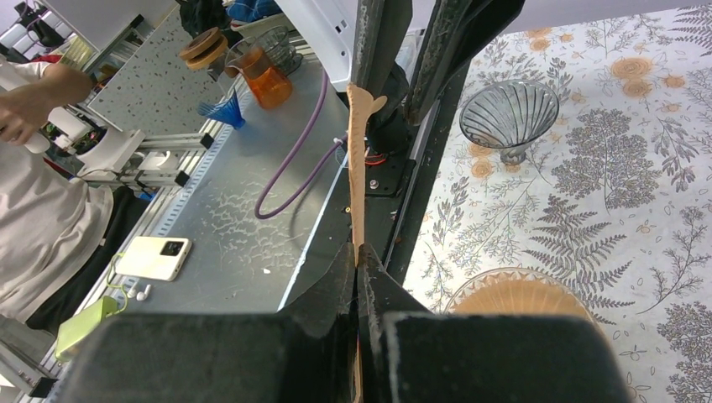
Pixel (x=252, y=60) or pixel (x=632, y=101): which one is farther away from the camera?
pixel (x=252, y=60)
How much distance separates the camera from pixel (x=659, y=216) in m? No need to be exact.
0.38 m
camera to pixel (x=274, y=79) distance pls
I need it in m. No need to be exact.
0.77 m
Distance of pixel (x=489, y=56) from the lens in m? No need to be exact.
0.62 m
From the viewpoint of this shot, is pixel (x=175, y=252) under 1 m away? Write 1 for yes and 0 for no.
1
